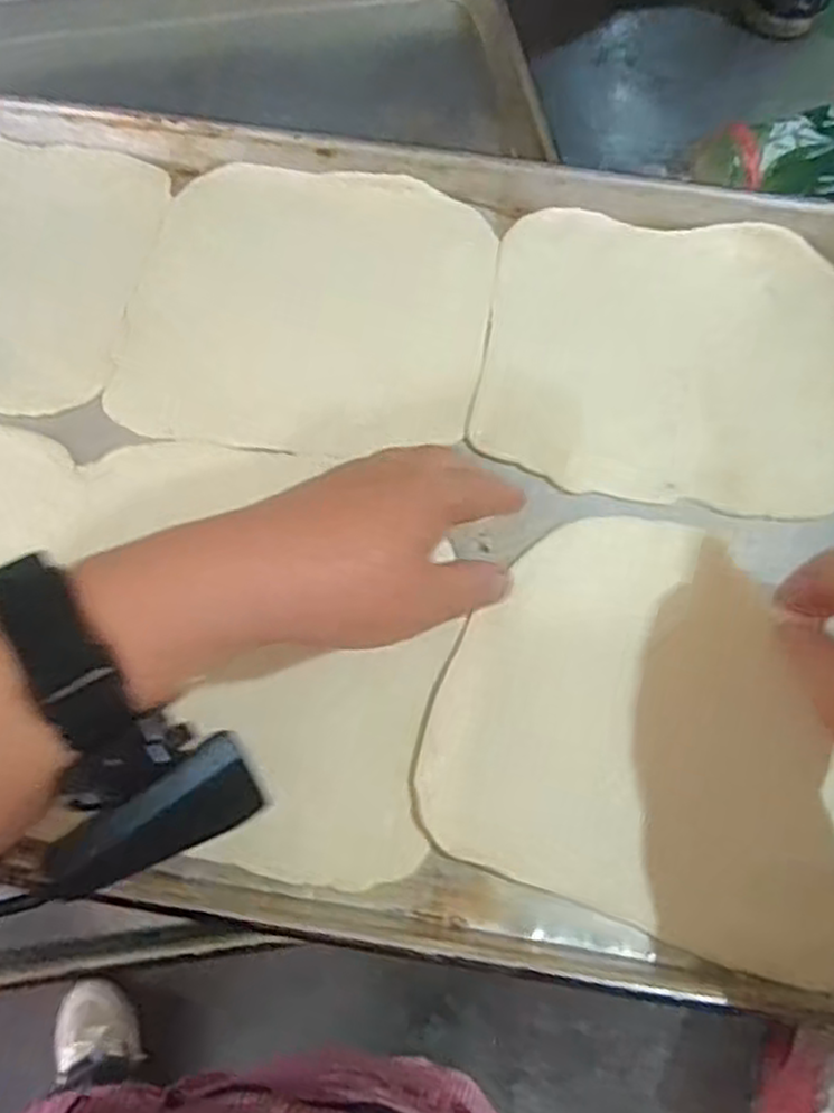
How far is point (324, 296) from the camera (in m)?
0.46
